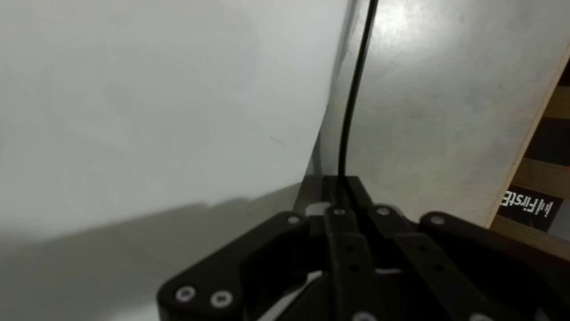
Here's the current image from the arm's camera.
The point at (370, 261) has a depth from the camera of 0.092 meters.
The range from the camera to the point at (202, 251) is 0.155 meters.
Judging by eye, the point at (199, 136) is 0.142 meters from the camera.
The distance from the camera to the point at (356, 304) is 0.073 meters.
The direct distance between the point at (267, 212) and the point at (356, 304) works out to 0.092 meters.
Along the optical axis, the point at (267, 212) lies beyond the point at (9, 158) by 0.040 meters.
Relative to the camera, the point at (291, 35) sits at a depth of 0.145 meters.
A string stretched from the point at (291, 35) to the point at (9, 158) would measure 0.121 meters.
